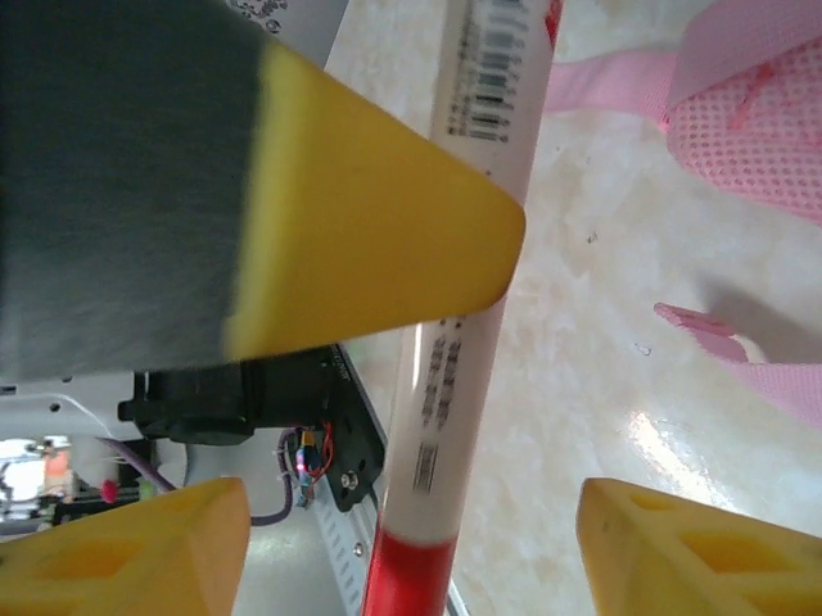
When painting this scene from back to front, would the metal rail at (353,528) be painted before the strap at (732,340)? Answer: Yes
Are both of these false from the camera's view: 'the metal rail at (353,528) is left of the gripper' and 'the gripper is right of the metal rail at (353,528)'? Answer: No
Picture a shutter sliding up over the image from the bottom. Which gets covered first: the white marker at (451,372) or the metal rail at (353,528)? Answer: The metal rail
If only the right half of the picture were kept, would the strap at (732,340) be cropped out? Answer: No
In a mirrored, selfie-style preview of this shot, which way from the white marker at (451,372) is the strap at (732,340): right or left? Answer: Left
To touch the metal rail at (353,528), would the camera have to travel farther than the strap at (732,340) is from it? Answer: Yes
